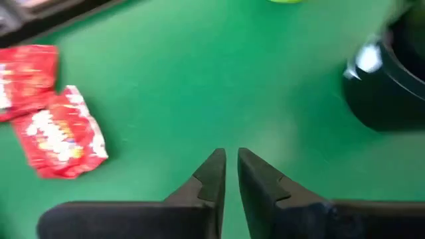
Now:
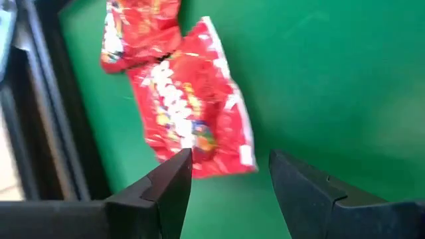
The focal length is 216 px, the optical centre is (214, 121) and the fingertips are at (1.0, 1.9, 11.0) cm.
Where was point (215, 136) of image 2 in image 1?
[83, 148]
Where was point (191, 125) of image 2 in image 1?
[67, 144]
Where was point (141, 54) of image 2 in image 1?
[24, 108]
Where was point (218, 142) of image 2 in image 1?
[85, 151]
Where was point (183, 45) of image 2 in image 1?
[57, 100]
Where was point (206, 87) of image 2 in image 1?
[75, 121]
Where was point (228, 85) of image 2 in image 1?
[89, 119]
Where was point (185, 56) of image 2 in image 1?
[59, 106]
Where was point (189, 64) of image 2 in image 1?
[63, 110]
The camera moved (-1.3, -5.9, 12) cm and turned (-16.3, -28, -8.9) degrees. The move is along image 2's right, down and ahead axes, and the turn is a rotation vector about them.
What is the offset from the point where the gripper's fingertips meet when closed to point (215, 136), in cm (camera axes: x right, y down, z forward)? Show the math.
Same point in image 1: (83, 148)
Lens distortion: small
Corrected for the turn = (83, 148) rotated by (16.3, 28, 8.9) degrees = (203, 75)
Parallax in y = 75 - 136 = -61 px
Pixels from centre = 75 - 121 = -46 px
Depth = (focal length · move down - pixels from centre · move ahead) / parallax = (216 · (-5.9) - (-46) · 12) / (-61) = (-1274.4 - (-552)) / (-61) = -722.4 / (-61) = 11.8 cm
Right of the camera = (x - centre x) · depth / focal length = (215 - 214) · 11.8 / 216 = 0.1 cm
Down from the camera = (y - centre y) · depth / focal length = (136 - 121) · 11.8 / 216 = 0.8 cm
From the fingertips = (right, down, depth) - fingertips = (0.1, 0.8, 11.8) - (1.0, 1.9, 11.0) = (-0.9, -1.1, 0.8) cm
If I closed now, would that point be between the fingertips? maybe
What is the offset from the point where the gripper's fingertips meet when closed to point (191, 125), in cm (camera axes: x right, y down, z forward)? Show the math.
Same point in image 1: (67, 144)
Lens distortion: small
Corrected for the turn = (67, 144) rotated by (16.3, 28, 8.9) degrees = (192, 70)
Parallax in y = 70 - 125 = -55 px
Pixels from centre = 70 - 121 = -51 px
Depth = (focal length · move down - pixels from centre · move ahead) / parallax = (216 · (-5.9) - (-51) · 12) / (-55) = (-1274.4 - (-612)) / (-55) = -662.4 / (-55) = 12.0 cm
Right of the camera = (x - centre x) · depth / focal length = (191 - 214) · 12.0 / 216 = -1.3 cm
Down from the camera = (y - centre y) · depth / focal length = (125 - 121) · 12.0 / 216 = 0.2 cm
From the fingertips = (right, down, depth) - fingertips = (-1.3, 0.2, 12.0) - (1.0, 1.9, 11.0) = (-2.3, -1.7, 1.0) cm
If I closed now, would that point be between the fingertips? no
